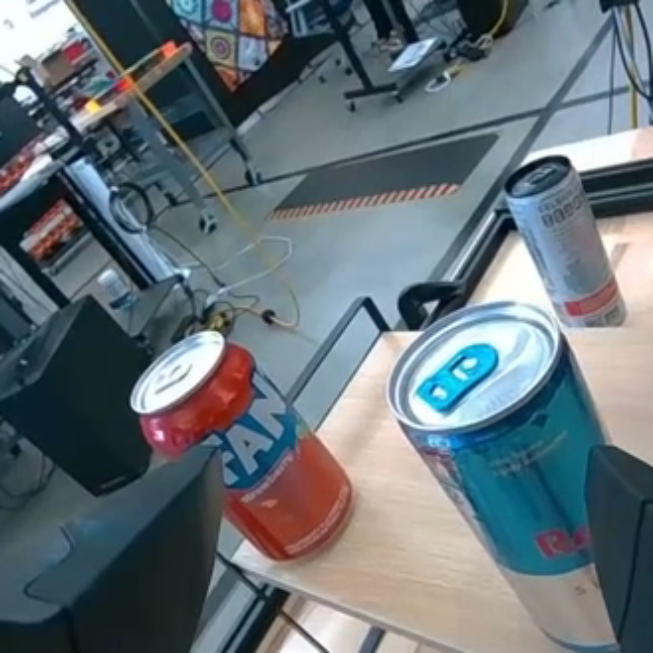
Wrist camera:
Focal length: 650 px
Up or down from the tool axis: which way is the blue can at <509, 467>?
Down
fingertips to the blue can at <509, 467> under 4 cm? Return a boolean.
False
